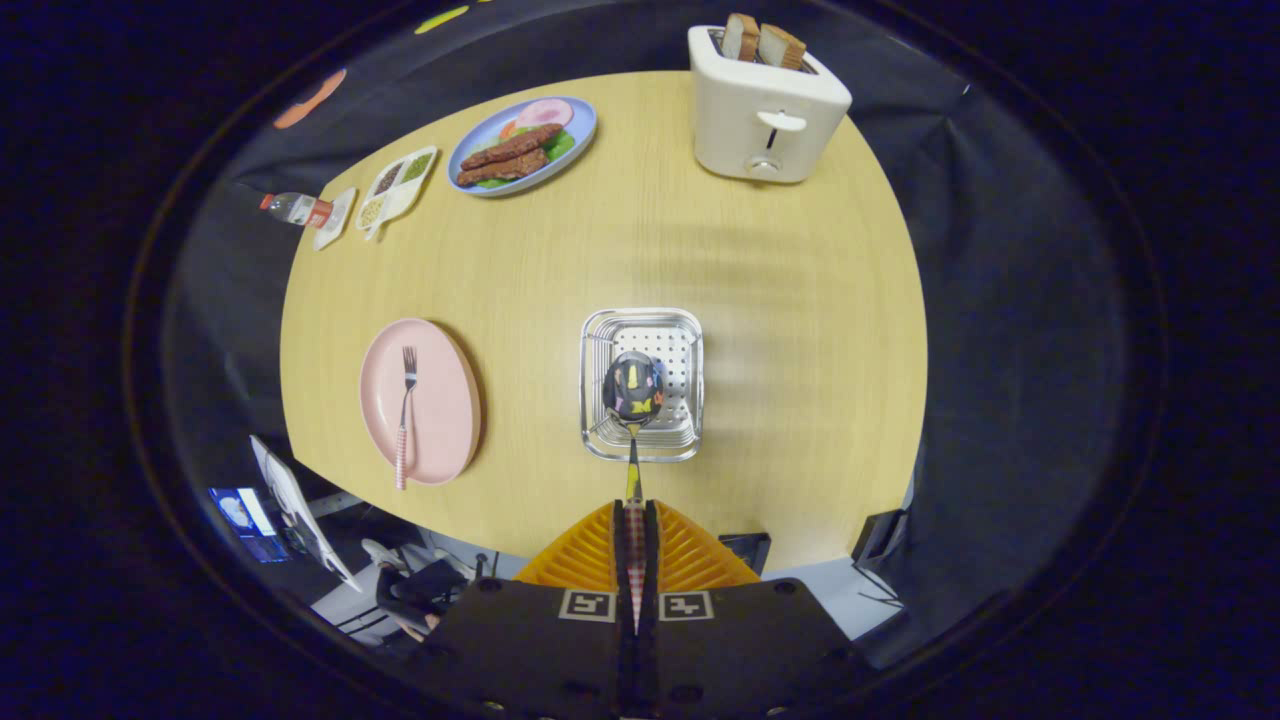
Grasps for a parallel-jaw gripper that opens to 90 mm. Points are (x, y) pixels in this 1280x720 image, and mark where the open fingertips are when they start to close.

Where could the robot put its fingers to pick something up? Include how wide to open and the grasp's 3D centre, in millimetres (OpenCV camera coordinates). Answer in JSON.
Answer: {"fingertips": [[623, 344], [650, 436]], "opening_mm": 88, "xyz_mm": [-9, 23, 256]}

